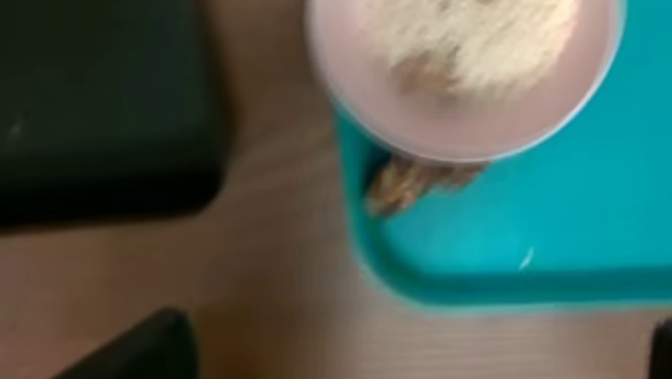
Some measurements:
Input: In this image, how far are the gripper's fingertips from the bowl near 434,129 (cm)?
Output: 19.3 cm.
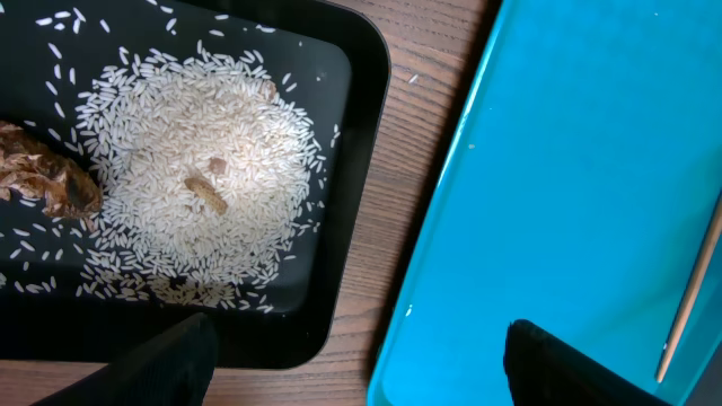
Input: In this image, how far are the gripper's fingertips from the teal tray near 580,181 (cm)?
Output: 23.0 cm.
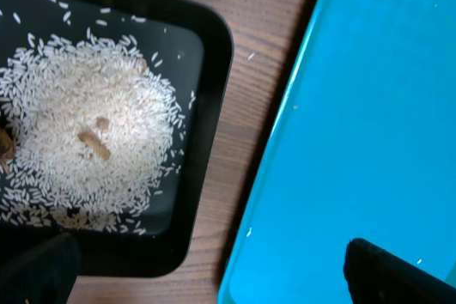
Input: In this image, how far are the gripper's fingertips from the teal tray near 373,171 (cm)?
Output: 23.3 cm.
